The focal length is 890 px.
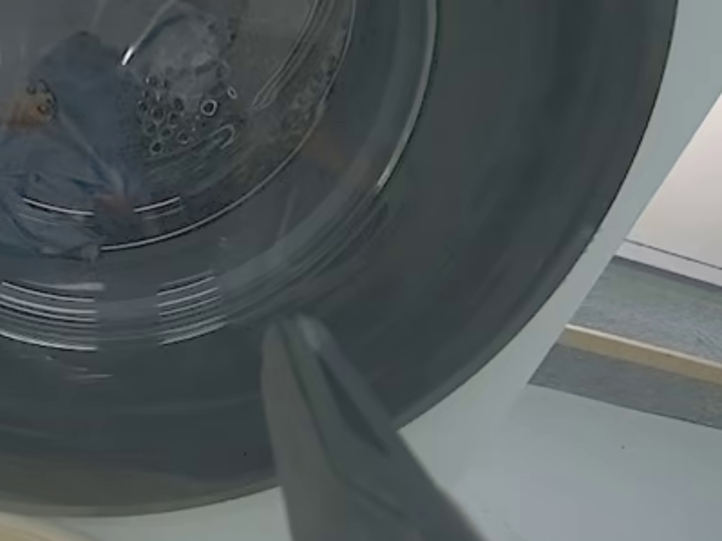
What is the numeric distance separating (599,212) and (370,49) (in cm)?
13.6

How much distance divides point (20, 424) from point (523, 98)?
0.30m

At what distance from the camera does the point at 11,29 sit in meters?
0.42

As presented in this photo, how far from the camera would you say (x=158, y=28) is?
43.6 centimetres

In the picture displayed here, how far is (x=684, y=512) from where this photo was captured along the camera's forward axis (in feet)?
4.32

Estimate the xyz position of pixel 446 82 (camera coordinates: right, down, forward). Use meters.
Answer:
(0.039, -0.092, 0.458)

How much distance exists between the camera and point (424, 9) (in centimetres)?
44.2

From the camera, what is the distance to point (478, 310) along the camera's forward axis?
1.609 feet

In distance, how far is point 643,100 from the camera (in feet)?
1.46

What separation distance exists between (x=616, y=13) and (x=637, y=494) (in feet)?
3.27

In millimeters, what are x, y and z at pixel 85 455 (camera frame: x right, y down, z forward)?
(-147, 102, 466)

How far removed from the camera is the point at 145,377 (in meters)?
0.48

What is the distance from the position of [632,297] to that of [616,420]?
0.869 feet

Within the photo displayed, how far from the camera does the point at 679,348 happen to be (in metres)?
1.56
